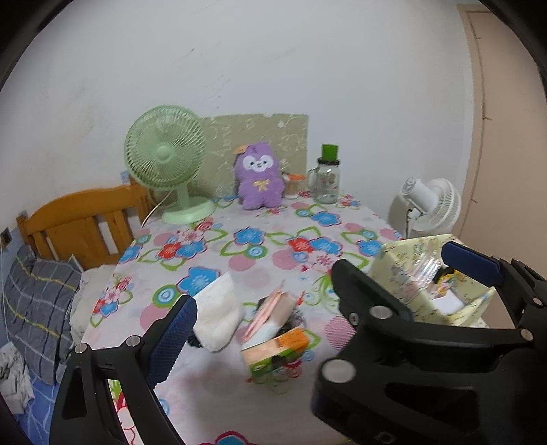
Operator: Which way, left or right, should the pale green table fan at (166, 139) be dragged across the image to reach the cartoon animal at (257, 164)?
Robot: Right
Operator: From where the camera sits, is the pale green table fan at (166, 139) closer or farther than the cartoon animal at (257, 164)?
Robot: Closer
Operator: Is the cartoon animal at (257, 164) too wide for gripper fingers that max out at 60 mm? Return a boolean.
Robot: True
